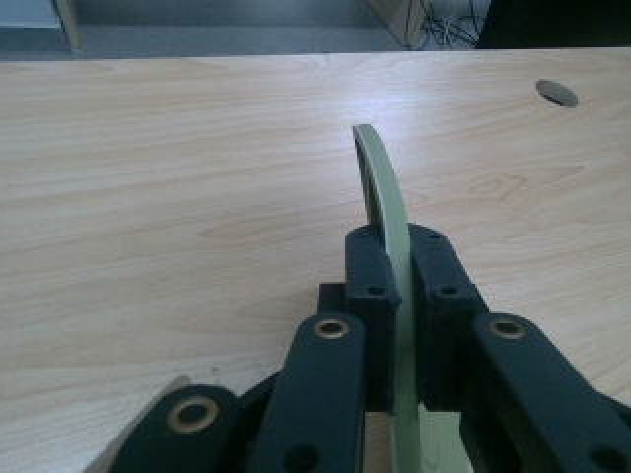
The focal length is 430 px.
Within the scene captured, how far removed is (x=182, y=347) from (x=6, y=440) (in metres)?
0.073

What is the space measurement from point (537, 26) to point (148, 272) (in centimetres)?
153.5

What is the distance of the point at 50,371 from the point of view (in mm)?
198

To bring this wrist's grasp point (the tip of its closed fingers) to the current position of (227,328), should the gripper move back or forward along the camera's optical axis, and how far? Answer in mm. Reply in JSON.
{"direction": "forward", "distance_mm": 110}

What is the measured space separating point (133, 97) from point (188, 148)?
66 millimetres

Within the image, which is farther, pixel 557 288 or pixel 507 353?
pixel 557 288

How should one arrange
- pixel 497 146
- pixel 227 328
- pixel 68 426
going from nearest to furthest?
pixel 68 426 < pixel 227 328 < pixel 497 146

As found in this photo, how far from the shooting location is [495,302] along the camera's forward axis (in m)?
0.256

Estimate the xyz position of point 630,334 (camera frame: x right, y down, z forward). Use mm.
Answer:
(201, 62, 257)

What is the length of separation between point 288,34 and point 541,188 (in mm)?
1441

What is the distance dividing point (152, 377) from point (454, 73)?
0.384 metres

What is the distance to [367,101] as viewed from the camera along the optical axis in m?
0.366

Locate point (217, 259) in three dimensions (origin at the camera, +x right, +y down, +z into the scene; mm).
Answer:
(-54, 13, 247)

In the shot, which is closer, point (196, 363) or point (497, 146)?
point (196, 363)

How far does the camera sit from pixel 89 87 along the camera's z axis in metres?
0.318

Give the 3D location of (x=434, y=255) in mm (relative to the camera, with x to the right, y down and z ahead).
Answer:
(26, 4, 92)

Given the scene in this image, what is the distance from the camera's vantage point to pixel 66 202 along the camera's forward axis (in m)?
0.255

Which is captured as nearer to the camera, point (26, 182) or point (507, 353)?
point (507, 353)

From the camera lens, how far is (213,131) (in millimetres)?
310

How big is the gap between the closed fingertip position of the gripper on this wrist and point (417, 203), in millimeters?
196

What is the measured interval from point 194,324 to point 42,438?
7.4 centimetres

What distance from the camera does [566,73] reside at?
18.47 inches

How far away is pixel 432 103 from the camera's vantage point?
382 millimetres

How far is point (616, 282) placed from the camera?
28.3 cm

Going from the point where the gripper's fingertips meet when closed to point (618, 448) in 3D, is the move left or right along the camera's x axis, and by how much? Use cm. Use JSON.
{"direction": "right", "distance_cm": 1.6}

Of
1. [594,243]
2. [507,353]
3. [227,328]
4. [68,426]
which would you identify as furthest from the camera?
[594,243]

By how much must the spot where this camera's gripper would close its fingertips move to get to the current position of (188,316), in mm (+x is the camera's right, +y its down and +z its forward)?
(-82, 33, 110)
